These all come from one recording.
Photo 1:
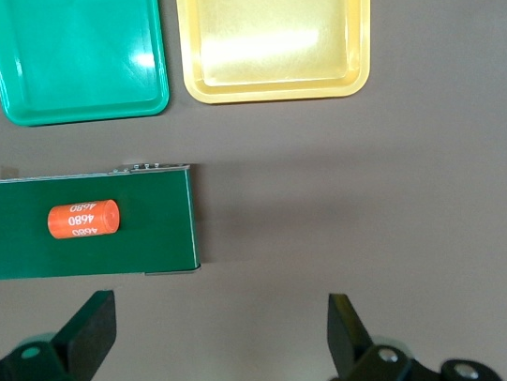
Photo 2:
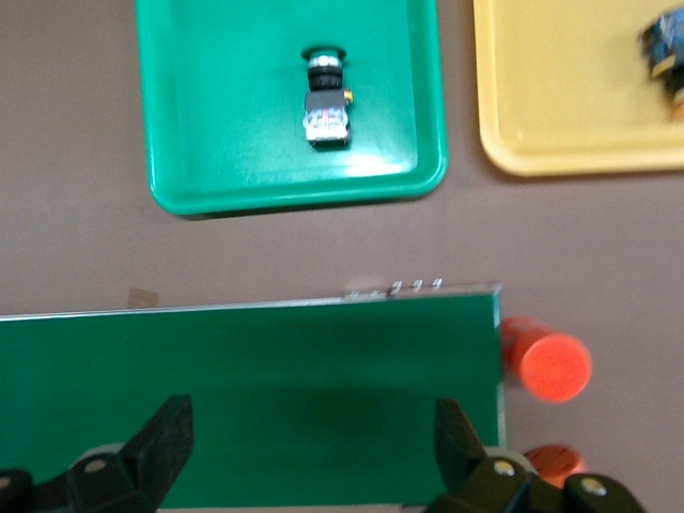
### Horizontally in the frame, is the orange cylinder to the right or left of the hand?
right

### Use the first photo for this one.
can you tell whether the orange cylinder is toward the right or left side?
left

